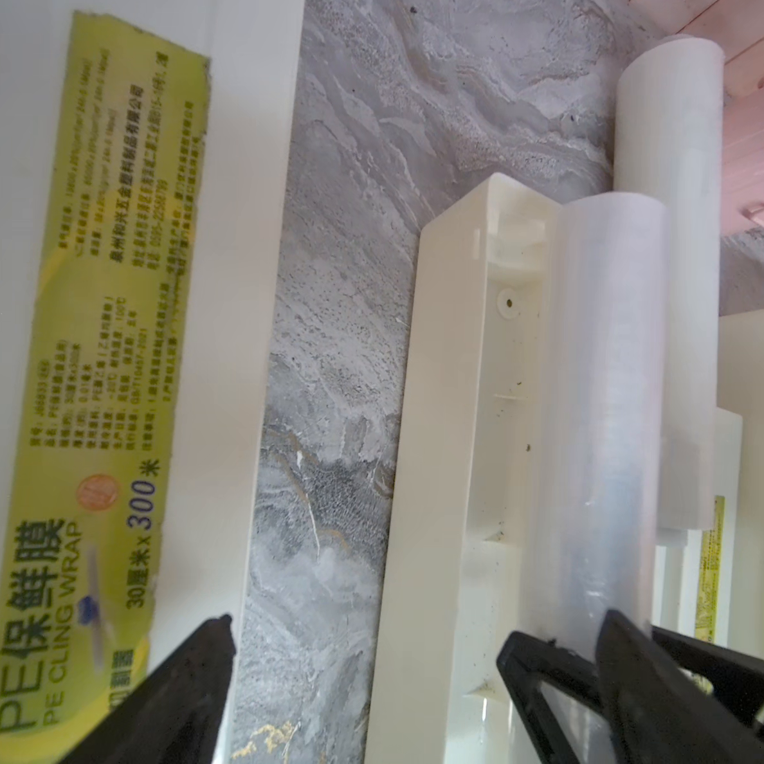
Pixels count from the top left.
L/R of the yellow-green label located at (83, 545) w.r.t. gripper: left
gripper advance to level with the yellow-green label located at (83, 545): 11 millimetres
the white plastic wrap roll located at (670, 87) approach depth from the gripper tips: 279 millimetres
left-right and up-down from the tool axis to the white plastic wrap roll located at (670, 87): right 172 millimetres / up 125 millimetres
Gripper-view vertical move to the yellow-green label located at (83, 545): up
